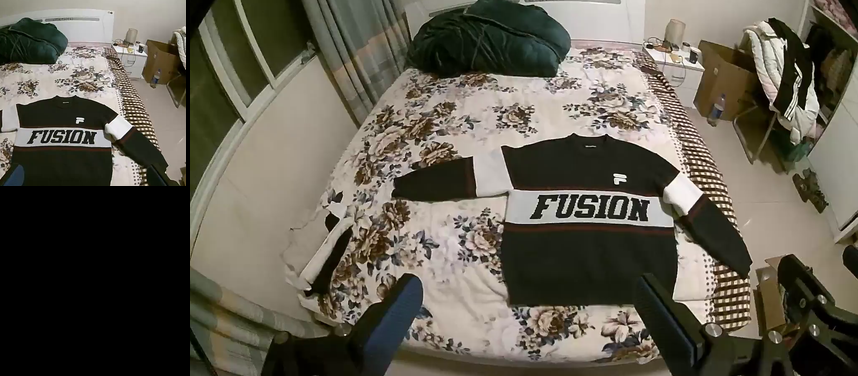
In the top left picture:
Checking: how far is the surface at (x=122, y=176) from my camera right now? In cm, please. 59.9 centimeters
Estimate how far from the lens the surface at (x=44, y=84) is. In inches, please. 42.4 inches
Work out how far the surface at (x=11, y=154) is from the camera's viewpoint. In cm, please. 62.4 centimeters
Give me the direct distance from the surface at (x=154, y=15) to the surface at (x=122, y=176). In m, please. 2.069 meters
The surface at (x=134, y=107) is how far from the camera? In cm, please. 96.4 centimeters
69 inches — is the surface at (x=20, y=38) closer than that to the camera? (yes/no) yes
